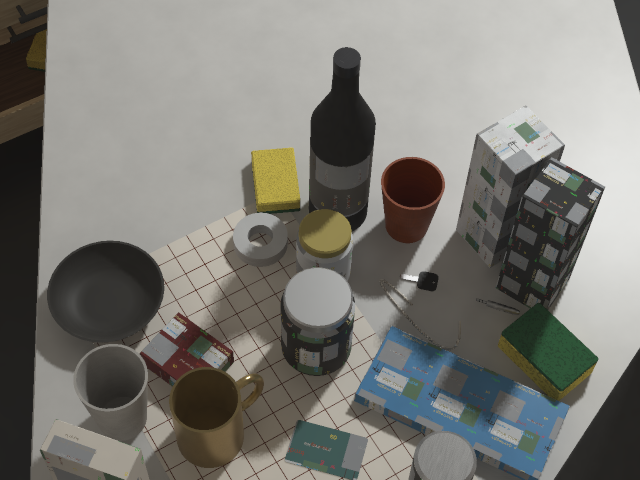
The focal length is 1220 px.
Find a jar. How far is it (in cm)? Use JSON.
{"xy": [324, 242], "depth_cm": 144.0}
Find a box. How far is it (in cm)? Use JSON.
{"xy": [462, 403], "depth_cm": 142.0}
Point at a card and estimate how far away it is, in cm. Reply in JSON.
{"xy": [326, 450], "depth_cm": 140.7}
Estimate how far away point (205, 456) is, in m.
1.364
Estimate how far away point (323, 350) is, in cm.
139.5
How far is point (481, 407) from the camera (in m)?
1.418
